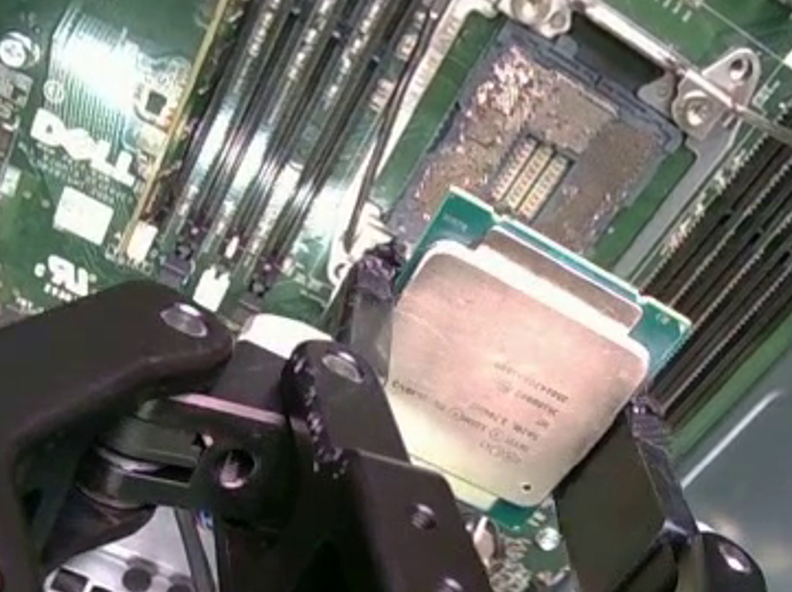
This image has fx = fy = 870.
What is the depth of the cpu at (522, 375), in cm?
15.0
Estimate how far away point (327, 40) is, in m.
0.20
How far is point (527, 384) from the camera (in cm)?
14.6
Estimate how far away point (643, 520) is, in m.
0.13
